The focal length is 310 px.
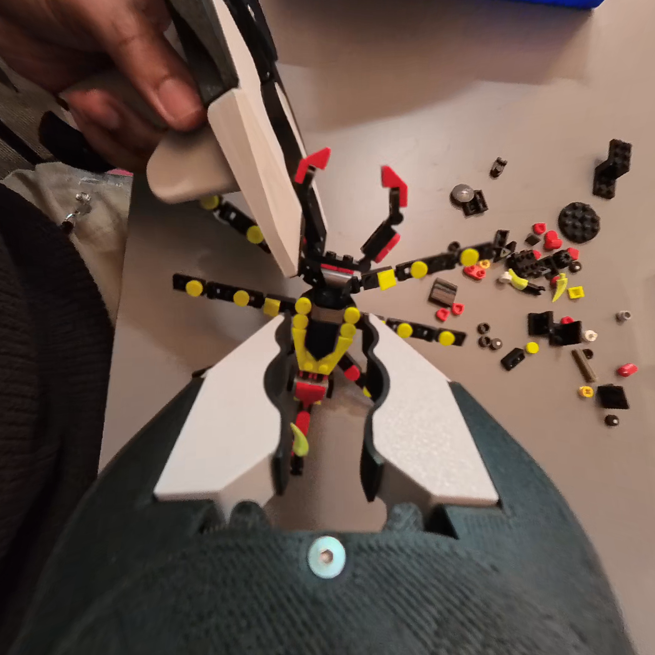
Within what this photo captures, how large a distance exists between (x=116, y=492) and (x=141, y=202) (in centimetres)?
20.2

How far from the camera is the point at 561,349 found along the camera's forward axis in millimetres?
221

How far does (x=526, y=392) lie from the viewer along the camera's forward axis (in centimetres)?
21.2

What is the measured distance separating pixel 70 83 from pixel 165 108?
8.4 cm

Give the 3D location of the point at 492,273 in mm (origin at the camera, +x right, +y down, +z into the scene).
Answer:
(122, -37, 228)

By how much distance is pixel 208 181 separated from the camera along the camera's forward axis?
0.423ft

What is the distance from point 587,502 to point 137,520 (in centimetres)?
26.8

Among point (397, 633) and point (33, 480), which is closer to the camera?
point (397, 633)

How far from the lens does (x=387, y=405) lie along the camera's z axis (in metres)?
0.083

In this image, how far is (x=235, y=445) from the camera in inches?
2.81

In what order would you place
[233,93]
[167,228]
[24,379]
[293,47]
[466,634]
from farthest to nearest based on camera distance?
[293,47] → [167,228] → [24,379] → [233,93] → [466,634]

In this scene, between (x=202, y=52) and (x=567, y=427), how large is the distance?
0.282m

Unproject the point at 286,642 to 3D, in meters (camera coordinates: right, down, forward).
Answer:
(-0.005, 0.042, 0.039)

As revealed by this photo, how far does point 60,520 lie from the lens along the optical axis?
6.92 inches

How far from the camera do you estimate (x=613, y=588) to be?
7.49 inches

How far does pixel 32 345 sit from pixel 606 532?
36.5 centimetres

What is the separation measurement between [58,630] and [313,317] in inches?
4.61

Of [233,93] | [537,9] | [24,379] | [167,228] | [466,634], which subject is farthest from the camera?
[537,9]

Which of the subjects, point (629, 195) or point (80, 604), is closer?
point (80, 604)

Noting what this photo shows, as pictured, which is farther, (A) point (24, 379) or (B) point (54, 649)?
(A) point (24, 379)

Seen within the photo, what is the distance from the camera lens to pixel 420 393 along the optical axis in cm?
8.7

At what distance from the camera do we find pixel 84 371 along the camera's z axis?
0.643ft

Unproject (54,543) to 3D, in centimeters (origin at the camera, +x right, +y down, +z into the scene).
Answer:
(-15.9, 12.7, 17.4)
